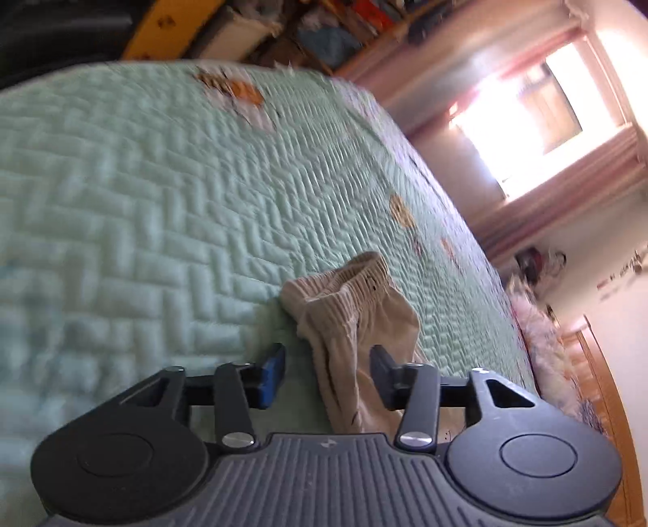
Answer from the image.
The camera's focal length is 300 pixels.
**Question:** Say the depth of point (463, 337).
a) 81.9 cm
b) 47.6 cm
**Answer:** b

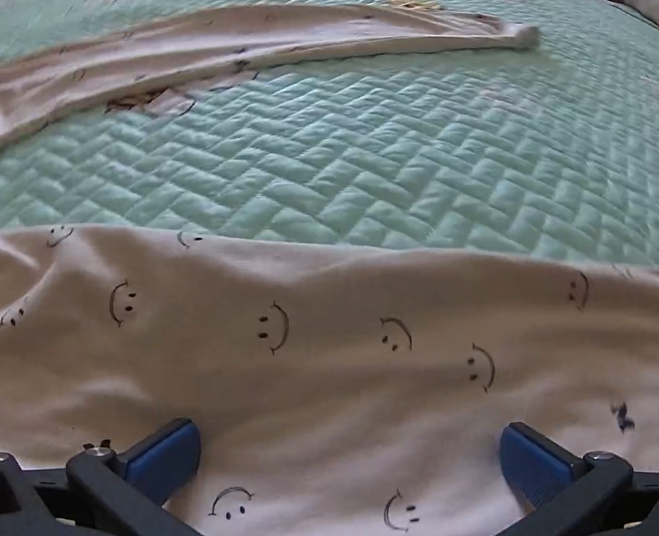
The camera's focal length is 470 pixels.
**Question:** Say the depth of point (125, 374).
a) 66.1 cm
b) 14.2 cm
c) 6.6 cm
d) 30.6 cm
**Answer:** b

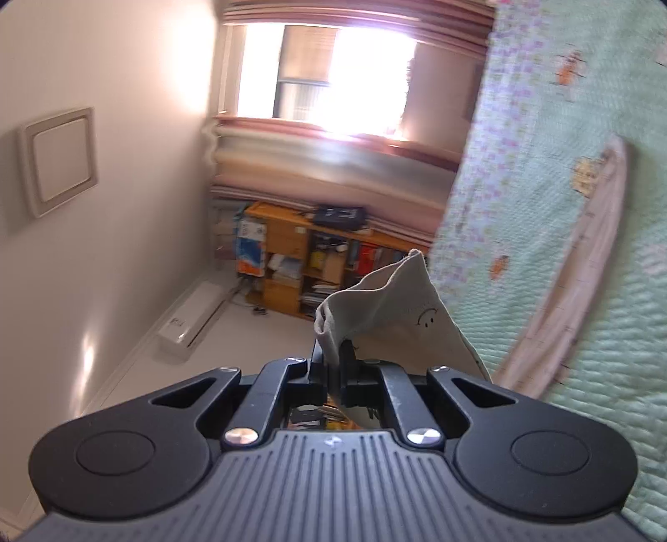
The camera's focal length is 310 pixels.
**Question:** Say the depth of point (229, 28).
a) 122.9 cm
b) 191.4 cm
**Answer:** b

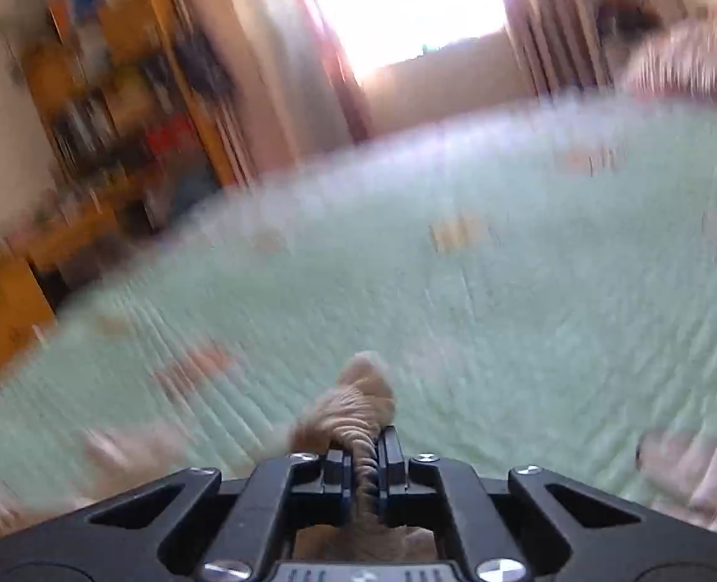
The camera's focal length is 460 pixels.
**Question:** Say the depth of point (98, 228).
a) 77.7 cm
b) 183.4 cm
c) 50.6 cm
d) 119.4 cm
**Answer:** b

